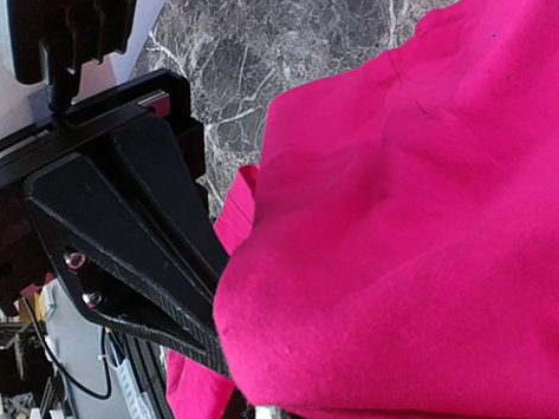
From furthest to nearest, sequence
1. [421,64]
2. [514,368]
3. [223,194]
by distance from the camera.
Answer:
1. [223,194]
2. [421,64]
3. [514,368]

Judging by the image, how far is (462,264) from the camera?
0.078m

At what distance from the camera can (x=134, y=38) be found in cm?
47.1

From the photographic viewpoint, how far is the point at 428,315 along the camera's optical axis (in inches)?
2.88

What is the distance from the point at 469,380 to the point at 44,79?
0.119 metres

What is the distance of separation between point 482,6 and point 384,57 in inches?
2.28

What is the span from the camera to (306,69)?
25.7 cm

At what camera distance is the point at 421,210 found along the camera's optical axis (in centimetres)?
9.9

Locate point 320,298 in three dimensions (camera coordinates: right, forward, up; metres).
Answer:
(0.009, 0.083, -0.018)

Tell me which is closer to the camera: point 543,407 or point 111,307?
point 543,407

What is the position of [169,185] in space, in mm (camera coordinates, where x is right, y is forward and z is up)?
(-30, 109, 6)

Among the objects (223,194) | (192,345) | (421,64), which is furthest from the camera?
(223,194)

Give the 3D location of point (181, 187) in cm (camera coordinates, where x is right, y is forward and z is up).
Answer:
(-2.7, 11.0, 0.6)

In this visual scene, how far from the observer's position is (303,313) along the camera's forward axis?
8.0cm

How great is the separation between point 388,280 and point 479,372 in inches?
1.11

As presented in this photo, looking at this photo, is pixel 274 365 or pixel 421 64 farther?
pixel 421 64

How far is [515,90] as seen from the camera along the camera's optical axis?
4.99 inches

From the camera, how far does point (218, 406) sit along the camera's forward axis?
253mm

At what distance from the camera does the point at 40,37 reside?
0.247ft

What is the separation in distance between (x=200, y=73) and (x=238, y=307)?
0.316 meters

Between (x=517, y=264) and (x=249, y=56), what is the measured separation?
0.273 m

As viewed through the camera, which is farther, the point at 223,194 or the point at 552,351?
the point at 223,194

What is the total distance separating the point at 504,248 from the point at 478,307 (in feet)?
0.049
